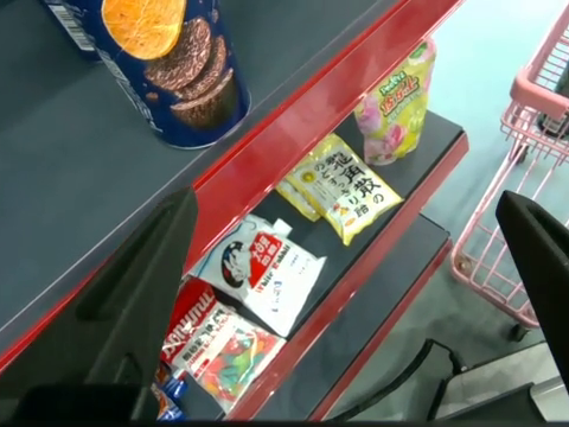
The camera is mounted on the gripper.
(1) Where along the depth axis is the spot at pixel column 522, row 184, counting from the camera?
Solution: Approximately 112.2 centimeters
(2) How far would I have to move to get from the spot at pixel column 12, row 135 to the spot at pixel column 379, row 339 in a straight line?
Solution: Approximately 87.9 centimeters
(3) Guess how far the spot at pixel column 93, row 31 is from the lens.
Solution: Approximately 18.5 centimeters
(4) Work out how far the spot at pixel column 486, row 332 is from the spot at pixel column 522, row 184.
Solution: Approximately 46.7 centimeters
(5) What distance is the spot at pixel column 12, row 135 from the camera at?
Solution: Approximately 29.3 centimeters
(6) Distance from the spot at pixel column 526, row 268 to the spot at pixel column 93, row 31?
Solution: Approximately 20.0 centimeters
